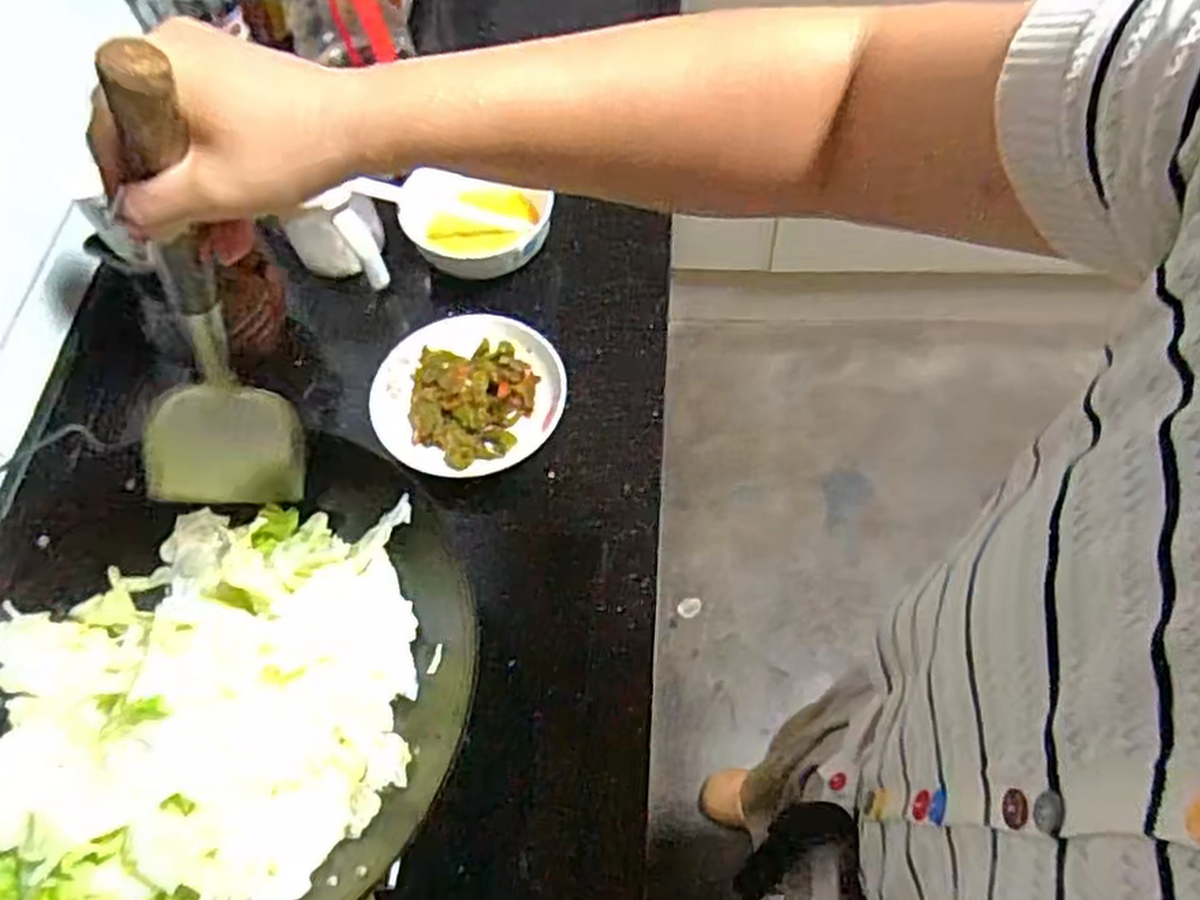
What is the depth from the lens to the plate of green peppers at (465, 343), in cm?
78.1
